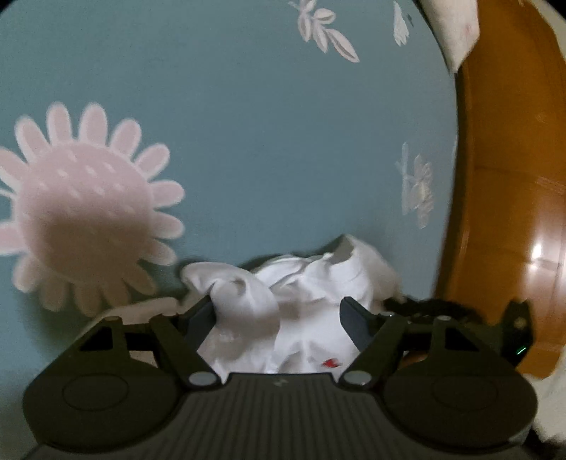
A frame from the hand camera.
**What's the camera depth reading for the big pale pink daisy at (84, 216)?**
Around 133 millimetres

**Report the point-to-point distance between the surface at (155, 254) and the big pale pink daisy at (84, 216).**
Around 59 millimetres

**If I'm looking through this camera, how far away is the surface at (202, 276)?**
Around 175 millimetres

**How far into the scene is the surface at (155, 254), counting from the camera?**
Around 173 millimetres

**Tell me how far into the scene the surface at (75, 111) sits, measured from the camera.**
Around 113 millimetres

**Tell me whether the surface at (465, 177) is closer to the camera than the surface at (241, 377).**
No

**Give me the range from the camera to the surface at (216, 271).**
Around 175 millimetres

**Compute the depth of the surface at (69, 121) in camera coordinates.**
Around 112 millimetres

